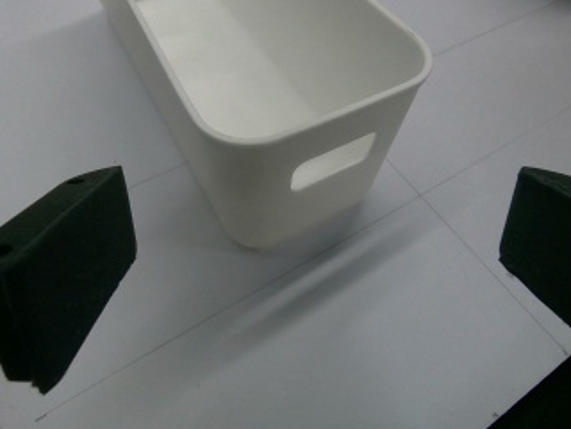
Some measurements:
Pixel column 386, row 183 lies at roughly 23.4 cm from the camera.
The vector from the white bin at column 272, row 195 to pixel column 9, row 115 has a length of 20.9 cm.
From the viewpoint of this photo, the white bin at column 272, row 195 is 15.6 cm away.
Pixel column 250, row 397 sits 17.3 cm from the camera.
From the viewpoint of this photo, pixel column 493, row 378 is 17.9 cm away.
